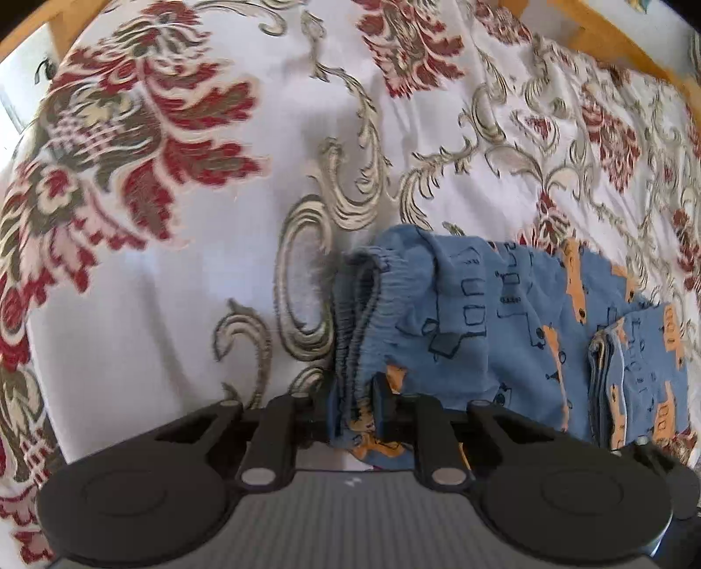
**Depth of the surface at (x=539, y=218) from the viewer?**
272 mm

**Does the camera see the surface at (x=159, y=86) from a shorter distance than the surface at (x=551, y=200)?**
Yes

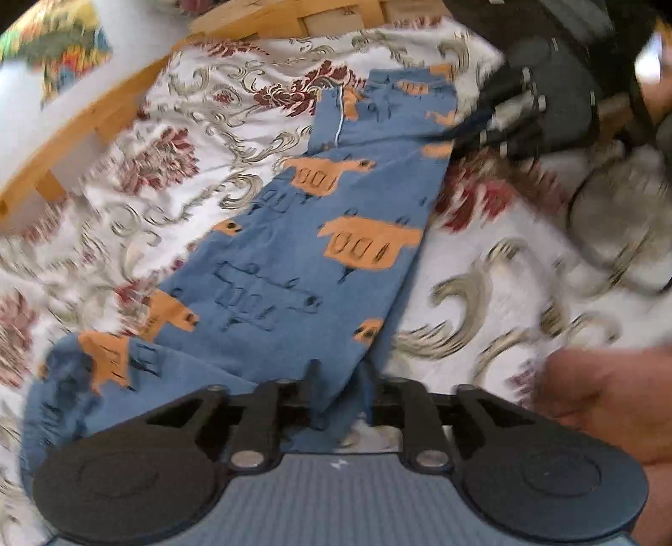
**Depth of the surface at (x=306, y=271) from the viewer?**
215 mm

**Does the camera see the surface at (x=504, y=406) from a shorter distance than the surface at (x=350, y=189)?**
Yes

